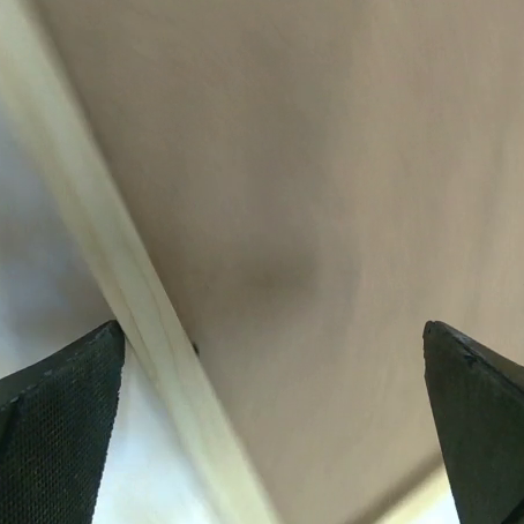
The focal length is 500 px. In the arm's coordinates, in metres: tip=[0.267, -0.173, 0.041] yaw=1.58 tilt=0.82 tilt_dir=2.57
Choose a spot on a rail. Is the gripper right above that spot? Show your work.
Rail: pixel (126, 282)
Spot straight below the gripper: (239, 312)
Offset right in the image ≈ -0.038 m
Offset up in the image ≈ 0.015 m
Image right, in the arm's axes = (cos(yaw), sin(yaw)) = (cos(1.58), sin(1.58)) = (-0.009, 1.000)
Image up, in the arm's axes = (-sin(yaw), cos(yaw)) = (-1.000, -0.009)
Move = offset right × image right + offset up × image up = -0.038 × (-0.009, 1.000) + 0.015 × (-1.000, -0.009) = (-0.015, -0.038) m
New position = tip + move = (0.267, -0.173) + (-0.015, -0.038) = (0.252, -0.211) m
Distance to move = √((-0.015)² + (-0.038)²) = 0.041 m
Lined up (within 0.02 m)? 0.041 ≥ 0.02, so no
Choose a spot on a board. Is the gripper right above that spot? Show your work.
Board: pixel (426, 166)
Spot straight below the gripper: (239, 312)
Offset right in the image ≈ 0.080 m
Offset up in the image ≈ 0.049 m
Image right, in the arm's axes = (cos(yaw), sin(yaw)) = (cos(1.58), sin(1.58)) = (-0.009, 1.000)
Image up, in the arm's axes = (-sin(yaw), cos(yaw)) = (-1.000, -0.009)
Move = offset right × image right + offset up × image up = 0.080 × (-0.009, 1.000) + 0.049 × (-1.000, -0.009) = (-0.050, 0.080) m
New position = tip + move = (0.267, -0.173) + (-0.050, 0.080) = (0.217, -0.093) m
Distance to move = √((-0.050)² + 0.080²) = 0.094 m
Lined up (within 0.02 m)? 0.094 ≥ 0.02, so no
